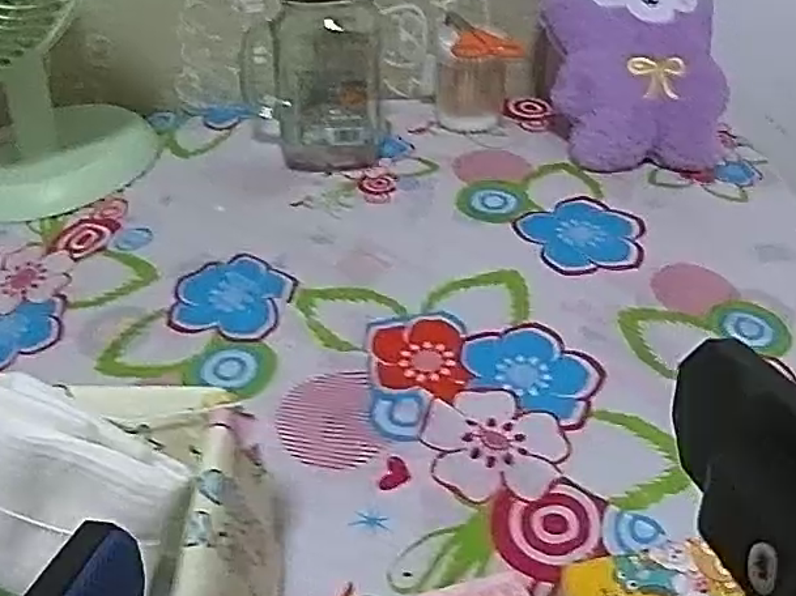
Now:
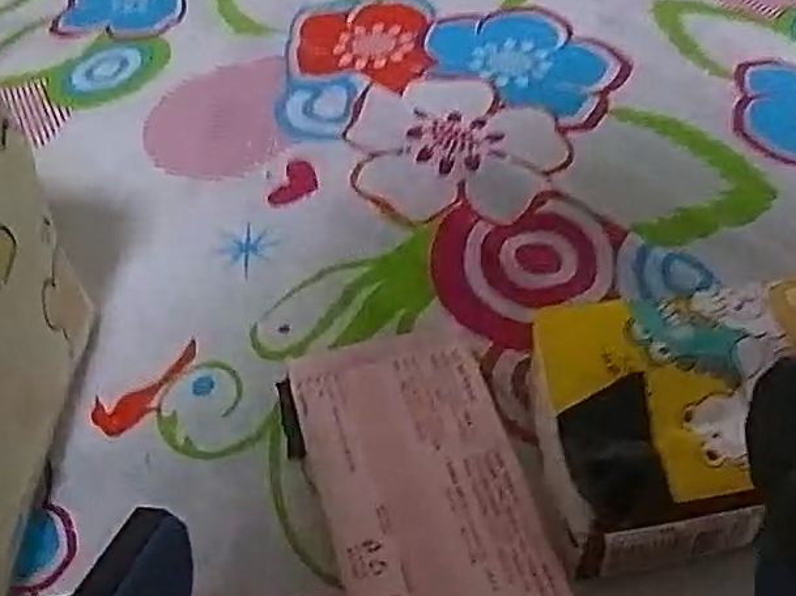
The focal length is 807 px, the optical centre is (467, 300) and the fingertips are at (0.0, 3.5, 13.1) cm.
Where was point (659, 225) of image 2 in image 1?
[627, 497]
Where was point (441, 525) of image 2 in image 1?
out of view
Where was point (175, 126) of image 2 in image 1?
[299, 425]
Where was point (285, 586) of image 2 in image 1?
out of view
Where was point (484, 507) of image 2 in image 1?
out of view
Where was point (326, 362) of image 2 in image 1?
out of view
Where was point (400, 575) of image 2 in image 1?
out of view
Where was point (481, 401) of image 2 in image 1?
out of view
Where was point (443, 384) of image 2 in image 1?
out of view
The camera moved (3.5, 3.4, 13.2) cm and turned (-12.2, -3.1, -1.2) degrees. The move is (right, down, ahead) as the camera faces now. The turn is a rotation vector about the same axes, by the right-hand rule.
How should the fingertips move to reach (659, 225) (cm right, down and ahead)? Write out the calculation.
Same point in image 1: (627, 497)
Lens distortion: too large to triangulate
Depth by eye ~ 21.1 cm
Right of the camera = (x - centre x) * depth / focal length = (659 - 467) * 21.1 / 807 = 5.0 cm
Down from the camera = (y - centre y) * depth / focal length = (225 - 300) * 21.1 / 807 = -2.0 cm
Offset = (right, down, depth) - fingertips = (5.0, -2.0, 21.1) - (0.0, 3.5, 13.1) = (5.0, -5.5, 8.0) cm
If I closed now, would that point be between the fingertips? no
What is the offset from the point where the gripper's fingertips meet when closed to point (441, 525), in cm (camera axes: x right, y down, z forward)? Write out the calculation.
Same point in image 1: out of view, so can't triangulate
Depth by eye ~ 14.4 cm
Right of the camera = (x - centre x) * depth / focal length = (441 - 467) * 14.4 / 807 = -0.5 cm
Down from the camera = (y - centre y) * depth / focal length = (525 - 300) * 14.4 / 807 = 4.0 cm
Offset = (right, down, depth) - fingertips = (-0.5, 4.0, 14.4) - (0.0, 3.5, 13.1) = (-0.5, 0.5, 1.3) cm
If I closed now, would that point be between the fingertips? maybe
